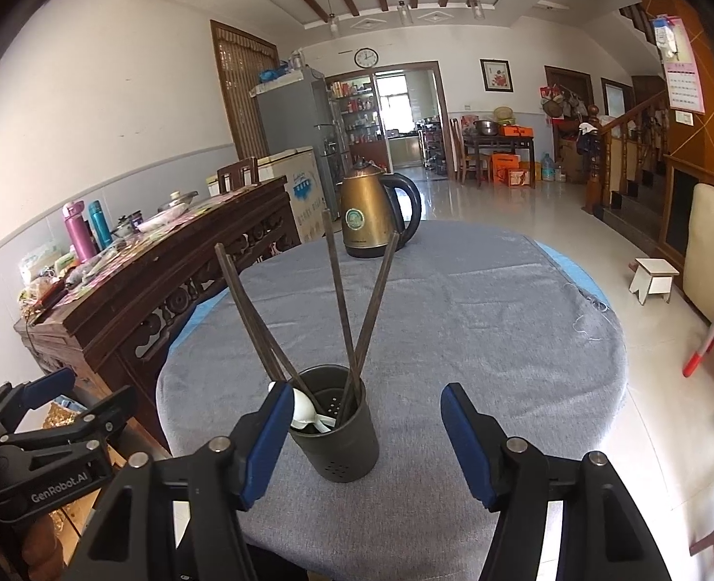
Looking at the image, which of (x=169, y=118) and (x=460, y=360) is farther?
(x=169, y=118)

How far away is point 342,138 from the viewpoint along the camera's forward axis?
12.252 feet

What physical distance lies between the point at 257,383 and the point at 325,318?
0.174 m

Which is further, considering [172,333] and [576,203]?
[576,203]

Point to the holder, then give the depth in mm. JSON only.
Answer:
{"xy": [340, 432], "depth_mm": 209}

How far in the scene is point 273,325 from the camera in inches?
21.17

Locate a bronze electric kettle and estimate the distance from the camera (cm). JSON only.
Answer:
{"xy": [367, 215], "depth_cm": 67.6}

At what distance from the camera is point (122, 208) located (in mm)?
1250

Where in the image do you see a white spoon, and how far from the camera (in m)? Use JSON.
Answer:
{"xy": [306, 415], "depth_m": 0.218}

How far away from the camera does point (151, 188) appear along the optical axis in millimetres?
1469

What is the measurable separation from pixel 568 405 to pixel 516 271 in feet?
1.094

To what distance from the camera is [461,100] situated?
3.766 meters

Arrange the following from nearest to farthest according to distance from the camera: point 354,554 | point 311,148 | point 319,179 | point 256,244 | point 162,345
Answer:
point 354,554, point 162,345, point 256,244, point 311,148, point 319,179

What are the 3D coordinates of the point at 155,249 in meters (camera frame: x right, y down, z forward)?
(-0.434, -0.095, 0.523)

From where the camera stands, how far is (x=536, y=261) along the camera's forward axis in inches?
22.18

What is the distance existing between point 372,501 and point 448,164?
194.68 inches

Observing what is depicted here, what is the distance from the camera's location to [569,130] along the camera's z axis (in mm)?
3456

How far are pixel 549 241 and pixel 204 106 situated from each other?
3073mm

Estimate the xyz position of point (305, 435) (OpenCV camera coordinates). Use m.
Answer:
(-0.041, 0.112, 0.207)

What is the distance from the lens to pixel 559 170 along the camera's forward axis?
145.23 inches
